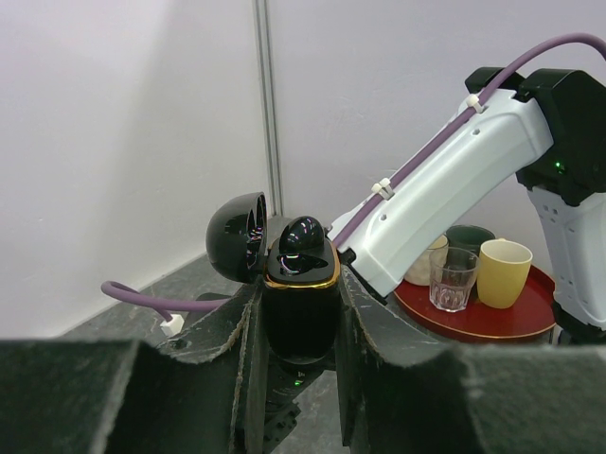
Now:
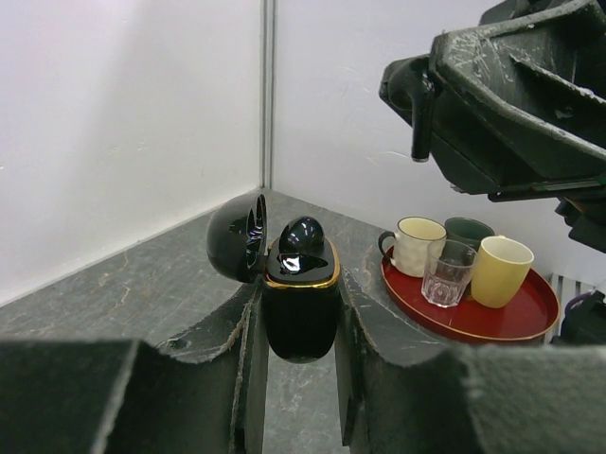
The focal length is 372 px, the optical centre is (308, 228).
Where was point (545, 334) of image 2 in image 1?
[554, 329]
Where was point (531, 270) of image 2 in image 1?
[534, 269]
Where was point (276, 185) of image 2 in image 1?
[287, 212]
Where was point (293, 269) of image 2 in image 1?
moved
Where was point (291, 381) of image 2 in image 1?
[309, 391]
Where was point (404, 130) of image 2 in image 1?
[400, 149]
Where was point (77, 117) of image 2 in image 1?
[102, 169]
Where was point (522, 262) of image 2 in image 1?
[521, 261]
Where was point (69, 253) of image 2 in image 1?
[102, 292]
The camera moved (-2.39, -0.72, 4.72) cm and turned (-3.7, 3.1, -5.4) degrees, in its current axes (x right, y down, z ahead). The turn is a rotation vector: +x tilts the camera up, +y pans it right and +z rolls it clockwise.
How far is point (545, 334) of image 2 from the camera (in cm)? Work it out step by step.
Match in image 1: (554, 329)
Lens distortion: small
Without the rotation = (554, 329) rotated by (3.7, -3.1, 5.4) degrees = (513, 321)
Disparity in x = 513 - 545 = -32 px
Pixels from centre = 513 - 308 = 205 px
Depth = (focal length * move right - pixels from centre * move ahead) / disparity = (372 * (-2.39) - 205 * 4.72) / (-32) = (-889.08 - 967.6) / (-32) = -1856.68 / (-32) = 58.0 cm
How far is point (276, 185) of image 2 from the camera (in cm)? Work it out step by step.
Match in image 1: (287, 212)
Lens distortion: small
Without the rotation = (287, 212) rotated by (3.7, -3.1, 5.4) degrees = (269, 185)
Disparity in x = 269 - 276 = -7 px, too small to triangulate
Estimated depth ≈ 105.0 cm
